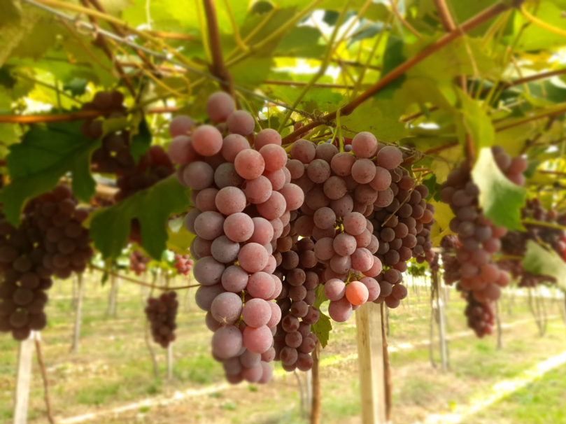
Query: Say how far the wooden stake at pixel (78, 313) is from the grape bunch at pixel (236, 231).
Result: 417.5 cm.
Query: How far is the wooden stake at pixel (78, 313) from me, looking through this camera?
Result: 404.2 cm.
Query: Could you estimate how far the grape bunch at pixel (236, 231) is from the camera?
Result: 36.9 cm.
